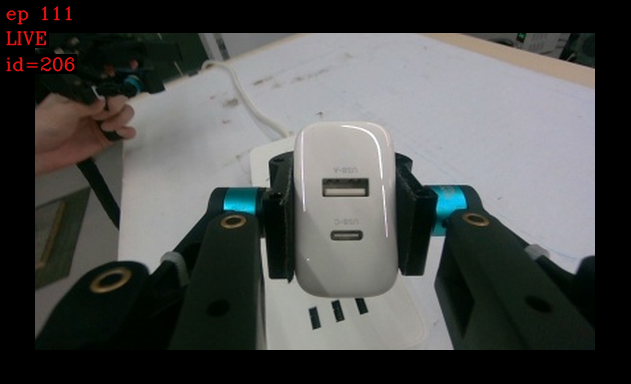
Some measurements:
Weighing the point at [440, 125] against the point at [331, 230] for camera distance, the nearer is the point at [331, 230].
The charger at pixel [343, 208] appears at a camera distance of 10 cm.
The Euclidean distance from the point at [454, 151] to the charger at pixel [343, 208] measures 23 cm.
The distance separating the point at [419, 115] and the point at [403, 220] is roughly 27 cm.
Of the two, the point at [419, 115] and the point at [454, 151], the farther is the point at [419, 115].
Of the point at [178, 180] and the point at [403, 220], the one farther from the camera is the point at [178, 180].
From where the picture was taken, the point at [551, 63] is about 36 cm away.
